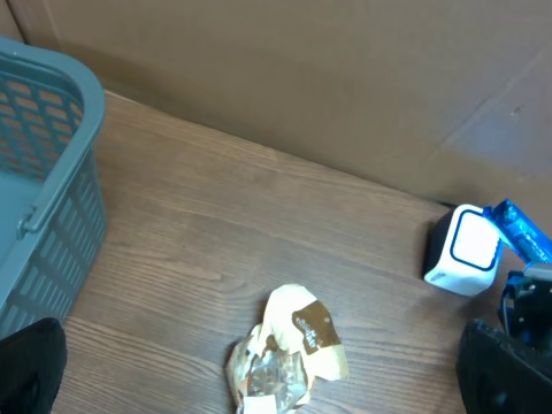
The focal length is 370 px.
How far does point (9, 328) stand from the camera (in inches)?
12.14

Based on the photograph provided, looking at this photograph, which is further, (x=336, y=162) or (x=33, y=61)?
(x=336, y=162)

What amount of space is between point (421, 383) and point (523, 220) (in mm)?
273

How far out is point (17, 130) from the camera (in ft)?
1.460

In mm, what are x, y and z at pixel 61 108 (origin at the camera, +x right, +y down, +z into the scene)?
(-229, -105, 385)

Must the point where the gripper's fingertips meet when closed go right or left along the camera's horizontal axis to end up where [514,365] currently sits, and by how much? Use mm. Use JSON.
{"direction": "right", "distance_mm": 52}

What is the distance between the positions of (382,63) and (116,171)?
44.3 centimetres

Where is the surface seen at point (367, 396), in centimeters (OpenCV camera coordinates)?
(13.0, 27.0, 53.5)

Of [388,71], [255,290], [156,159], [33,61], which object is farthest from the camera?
[156,159]

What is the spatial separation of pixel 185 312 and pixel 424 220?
0.446m

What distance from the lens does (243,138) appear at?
69.3 cm

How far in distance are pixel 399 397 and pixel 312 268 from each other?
22.2cm

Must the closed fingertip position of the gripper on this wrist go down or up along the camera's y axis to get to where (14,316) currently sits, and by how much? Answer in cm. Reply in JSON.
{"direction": "down", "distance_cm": 6.1}

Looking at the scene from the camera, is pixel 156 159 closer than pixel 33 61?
No

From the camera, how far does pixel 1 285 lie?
0.273 metres

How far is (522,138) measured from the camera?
0.541 m

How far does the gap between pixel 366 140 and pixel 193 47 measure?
0.313 metres

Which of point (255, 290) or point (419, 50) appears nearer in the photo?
point (419, 50)

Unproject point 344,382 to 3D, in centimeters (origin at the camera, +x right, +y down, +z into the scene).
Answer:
(9.7, 25.1, 53.7)

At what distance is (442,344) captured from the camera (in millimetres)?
591

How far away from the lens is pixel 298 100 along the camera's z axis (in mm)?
597

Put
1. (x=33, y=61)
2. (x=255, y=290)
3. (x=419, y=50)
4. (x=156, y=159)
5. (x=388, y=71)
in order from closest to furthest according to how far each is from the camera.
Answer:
(x=33, y=61), (x=419, y=50), (x=388, y=71), (x=255, y=290), (x=156, y=159)

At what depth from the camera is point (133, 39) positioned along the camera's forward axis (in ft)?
1.920

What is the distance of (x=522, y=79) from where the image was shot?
0.467 meters

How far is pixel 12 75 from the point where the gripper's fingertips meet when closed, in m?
0.409

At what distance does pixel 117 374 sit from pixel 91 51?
53.0 centimetres

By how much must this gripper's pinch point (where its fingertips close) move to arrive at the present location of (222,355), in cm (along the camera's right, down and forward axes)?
(-7.0, 17.6, 42.7)
